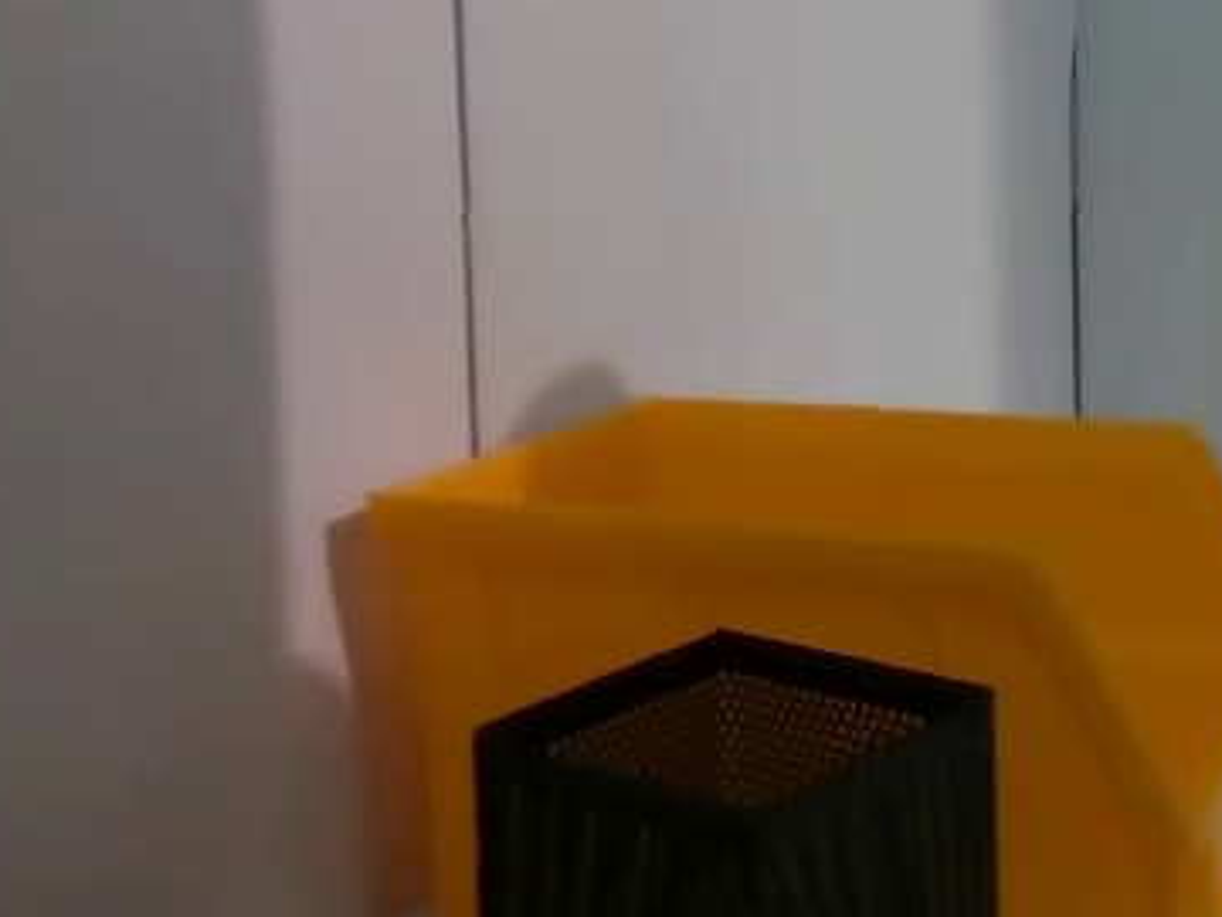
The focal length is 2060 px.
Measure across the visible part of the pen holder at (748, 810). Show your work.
True size: about 9.7 cm
Edge pixels: (476, 803), (996, 803)
Size in pixels = 996 - 476 = 520 px
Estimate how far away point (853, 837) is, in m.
0.362
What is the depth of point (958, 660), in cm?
46.7
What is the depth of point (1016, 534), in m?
0.592
